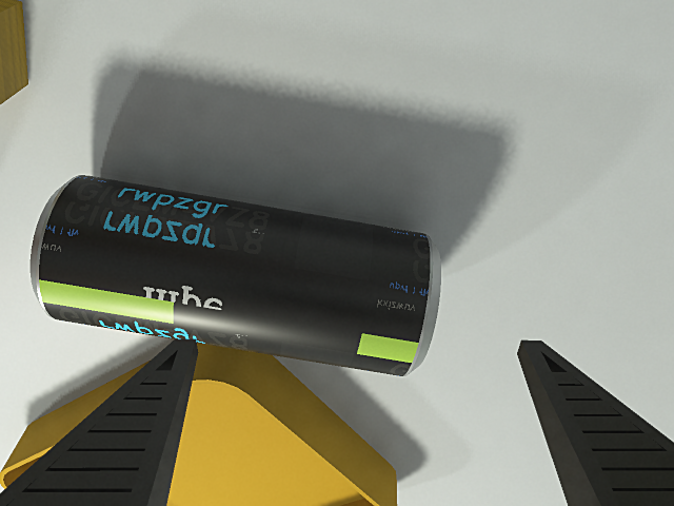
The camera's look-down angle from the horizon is 52 deg.
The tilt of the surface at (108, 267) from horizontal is 31 deg.
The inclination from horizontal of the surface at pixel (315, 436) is 90 deg.
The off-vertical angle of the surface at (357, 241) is 7 deg.
